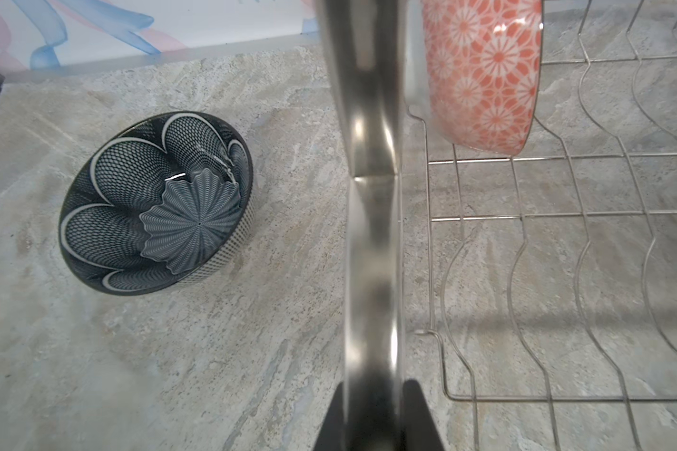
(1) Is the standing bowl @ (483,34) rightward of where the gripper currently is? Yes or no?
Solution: yes
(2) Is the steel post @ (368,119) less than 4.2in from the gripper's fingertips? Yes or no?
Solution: yes
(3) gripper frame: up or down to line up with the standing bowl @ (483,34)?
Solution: up
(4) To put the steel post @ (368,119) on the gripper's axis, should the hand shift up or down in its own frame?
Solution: up
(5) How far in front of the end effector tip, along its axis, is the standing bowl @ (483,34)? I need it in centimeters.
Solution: 7.9cm
